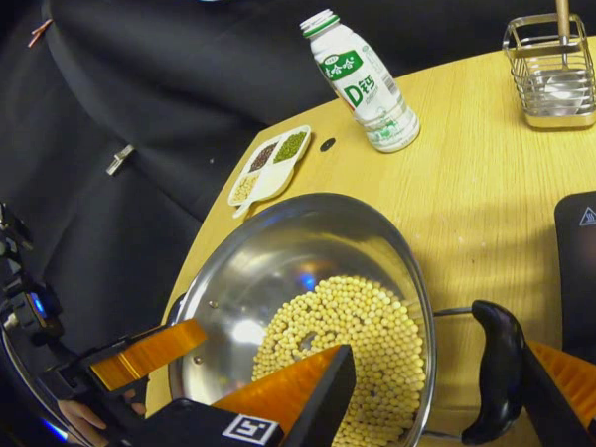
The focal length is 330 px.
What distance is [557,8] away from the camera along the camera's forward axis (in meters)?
0.16

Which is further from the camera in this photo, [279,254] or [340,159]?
[340,159]

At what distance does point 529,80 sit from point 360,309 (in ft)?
0.87

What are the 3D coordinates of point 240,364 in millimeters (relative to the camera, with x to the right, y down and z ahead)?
(-69, 149, 282)

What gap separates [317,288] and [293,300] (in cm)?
3.0

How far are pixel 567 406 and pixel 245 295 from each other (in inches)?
11.16

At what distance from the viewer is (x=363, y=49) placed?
0.28 metres

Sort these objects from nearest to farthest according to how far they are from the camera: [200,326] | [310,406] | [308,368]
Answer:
[310,406] < [308,368] < [200,326]

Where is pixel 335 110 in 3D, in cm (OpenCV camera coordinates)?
(5.7, -23.4, 55.6)

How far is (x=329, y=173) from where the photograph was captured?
43.4cm

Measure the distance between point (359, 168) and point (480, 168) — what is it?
0.536 ft

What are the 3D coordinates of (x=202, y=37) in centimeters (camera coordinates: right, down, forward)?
(-27.3, -45.1, 59.2)

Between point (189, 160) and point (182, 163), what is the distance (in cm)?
2.8

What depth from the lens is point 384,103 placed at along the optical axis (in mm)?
316

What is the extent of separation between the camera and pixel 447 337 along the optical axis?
19.1cm

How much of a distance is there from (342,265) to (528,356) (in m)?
0.17

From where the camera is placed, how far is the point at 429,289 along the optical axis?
22.7 centimetres

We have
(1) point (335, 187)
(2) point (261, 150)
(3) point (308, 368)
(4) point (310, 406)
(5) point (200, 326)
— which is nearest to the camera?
(4) point (310, 406)

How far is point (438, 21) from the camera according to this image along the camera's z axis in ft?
1.47

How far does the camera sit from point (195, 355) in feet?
0.92

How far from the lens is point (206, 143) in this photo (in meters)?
0.83

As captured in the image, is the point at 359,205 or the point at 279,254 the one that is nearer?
the point at 359,205
